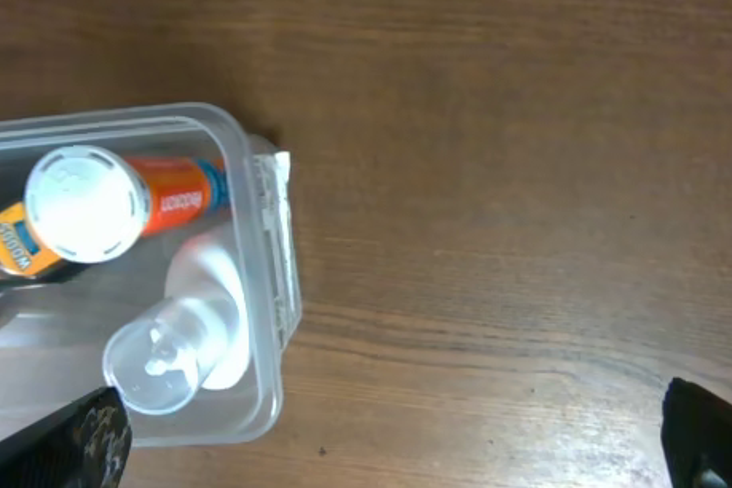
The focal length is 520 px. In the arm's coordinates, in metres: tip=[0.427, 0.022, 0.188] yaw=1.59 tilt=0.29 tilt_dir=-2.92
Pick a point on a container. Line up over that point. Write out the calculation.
Container: at (26, 364)
Going straight down, the gripper lands at: (397, 241)
Offset right in the picture ≈ -0.230 m
Offset up in the picture ≈ -0.083 m
Picture right, in the arm's axes = (cos(yaw), sin(yaw)) = (cos(1.59), sin(1.59)) = (-0.019, 1.000)
Picture up, in the arm's axes = (-sin(yaw), cos(yaw)) = (-1.000, -0.019)
Move = offset right · picture right + offset up · picture up = -0.230 · (-0.019, 1.000) + (-0.083) · (-1.000, -0.019) = (0.087, -0.228) m
Goal = tip + move = (0.427, 0.022) + (0.087, -0.228) = (0.514, -0.206) m
Length of the move = √(0.087² + (-0.228)²) = 0.244 m
Lined up already (within 0.02 m)? 0.244 ≥ 0.02, so no
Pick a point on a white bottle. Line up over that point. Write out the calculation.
White bottle: at (176, 351)
Going straight down, the gripper lands at: (397, 241)
Offset right in the picture ≈ -0.066 m
Offset up in the picture ≈ -0.014 m
Picture right, in the arm's axes = (cos(yaw), sin(yaw)) = (cos(1.59), sin(1.59)) = (-0.019, 1.000)
Picture up, in the arm's axes = (-sin(yaw), cos(yaw)) = (-1.000, -0.019)
Move = offset right · picture right + offset up · picture up = -0.066 · (-0.019, 1.000) + (-0.014) · (-1.000, -0.019) = (0.015, -0.066) m
Goal = tip + move = (0.427, 0.022) + (0.015, -0.066) = (0.442, -0.044) m
Length of the move = √(0.015² + (-0.066)²) = 0.068 m
Lined up already (within 0.02 m)? 0.068 ≥ 0.02, so no
